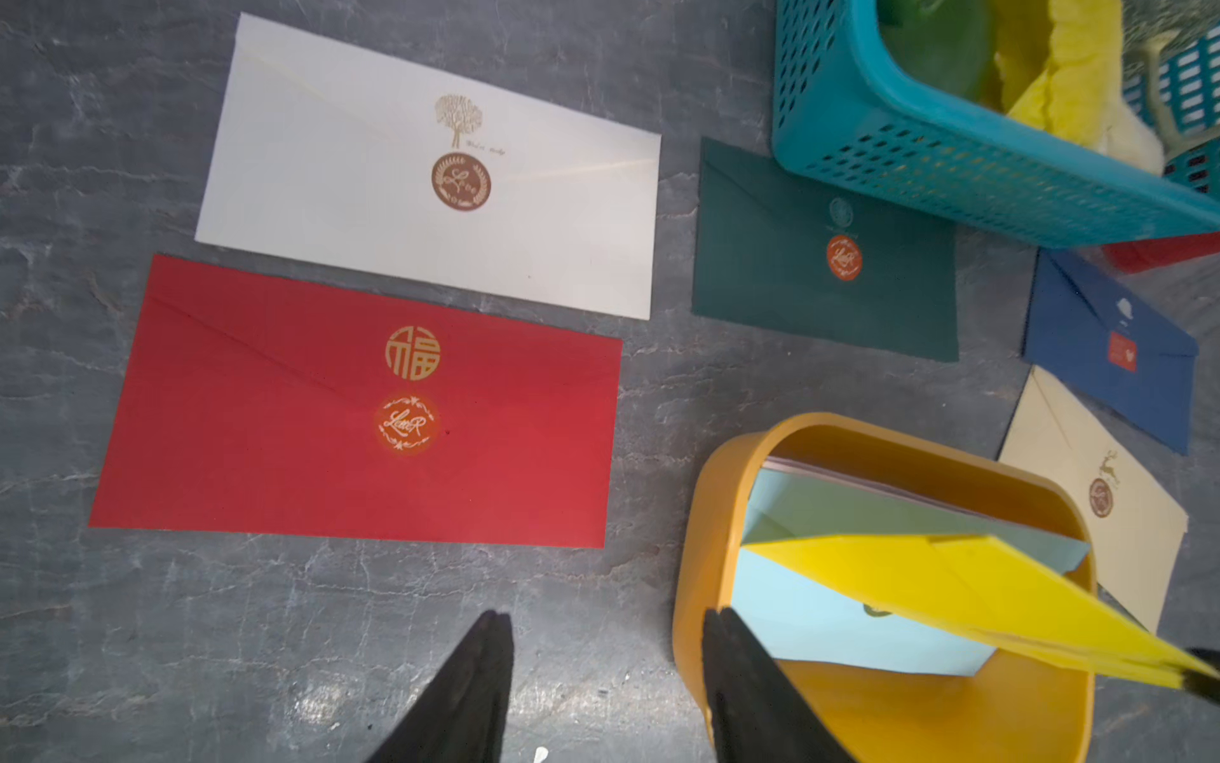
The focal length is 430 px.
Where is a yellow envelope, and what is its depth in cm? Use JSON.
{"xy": [1057, 443], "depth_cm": 34.2}
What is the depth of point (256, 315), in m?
0.197
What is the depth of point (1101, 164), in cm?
21.4
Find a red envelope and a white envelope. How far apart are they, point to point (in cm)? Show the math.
Red envelope: at (319, 409), depth ~ 20.2 cm
White envelope: at (332, 186), depth ~ 21.0 cm
Gap across the image ~ 10.2 cm
Depth gap = 21.0 - 20.2 = 0.8 cm
Distance = sqrt(gap across the image**2 + depth gap**2) = sqrt(10.2**2 + 0.8**2) = 10.2 cm
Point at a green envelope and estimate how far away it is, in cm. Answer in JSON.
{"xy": [815, 261], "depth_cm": 28.7}
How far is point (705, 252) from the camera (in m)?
0.265
